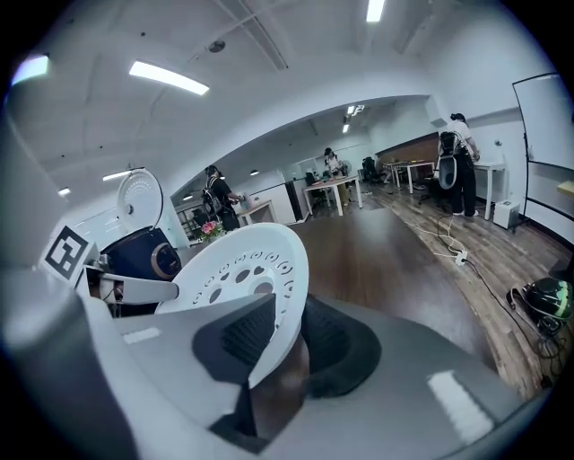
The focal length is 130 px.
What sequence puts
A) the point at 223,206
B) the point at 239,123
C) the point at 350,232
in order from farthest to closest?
the point at 239,123
the point at 223,206
the point at 350,232

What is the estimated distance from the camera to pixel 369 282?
20.7 centimetres

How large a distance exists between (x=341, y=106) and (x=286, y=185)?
6.220 feet

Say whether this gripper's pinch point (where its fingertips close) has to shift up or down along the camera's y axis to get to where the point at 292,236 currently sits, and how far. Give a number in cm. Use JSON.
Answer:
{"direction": "up", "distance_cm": 4.4}

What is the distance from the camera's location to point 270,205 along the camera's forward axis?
9.797 ft

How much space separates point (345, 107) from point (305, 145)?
3.203 meters

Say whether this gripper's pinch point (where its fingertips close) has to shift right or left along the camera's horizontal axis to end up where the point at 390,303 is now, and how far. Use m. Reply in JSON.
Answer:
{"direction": "right", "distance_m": 0.152}

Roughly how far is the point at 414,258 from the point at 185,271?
395 millimetres

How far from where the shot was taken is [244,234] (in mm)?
176

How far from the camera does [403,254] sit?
230mm

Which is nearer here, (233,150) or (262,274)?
(262,274)

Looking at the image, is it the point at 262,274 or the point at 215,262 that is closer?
the point at 262,274

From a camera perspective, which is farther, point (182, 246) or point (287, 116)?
point (182, 246)

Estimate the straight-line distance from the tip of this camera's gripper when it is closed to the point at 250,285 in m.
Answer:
0.062

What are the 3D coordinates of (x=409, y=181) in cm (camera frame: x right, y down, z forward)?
(291.7, -114.7, 259.4)

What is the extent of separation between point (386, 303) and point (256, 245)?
203 mm

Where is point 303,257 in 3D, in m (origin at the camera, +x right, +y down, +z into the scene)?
(0.011, 0.025, 0.114)

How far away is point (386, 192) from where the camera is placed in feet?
11.122

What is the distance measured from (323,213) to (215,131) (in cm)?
339.2

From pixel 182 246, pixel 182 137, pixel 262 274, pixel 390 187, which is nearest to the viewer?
pixel 262 274

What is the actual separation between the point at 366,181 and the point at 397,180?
1923mm

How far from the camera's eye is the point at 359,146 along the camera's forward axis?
193.16 inches

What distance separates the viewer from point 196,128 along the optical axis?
2719mm

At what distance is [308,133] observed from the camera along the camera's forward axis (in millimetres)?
4725

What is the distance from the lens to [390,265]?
221mm

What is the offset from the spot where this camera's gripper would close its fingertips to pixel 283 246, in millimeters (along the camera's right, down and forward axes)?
(0, -33, 38)

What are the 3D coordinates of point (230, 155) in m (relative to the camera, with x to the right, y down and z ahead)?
(-1.526, -1.822, 3.040)
